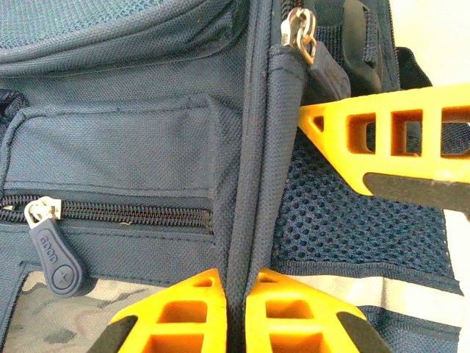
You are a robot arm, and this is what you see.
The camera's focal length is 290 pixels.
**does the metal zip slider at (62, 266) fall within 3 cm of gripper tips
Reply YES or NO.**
NO

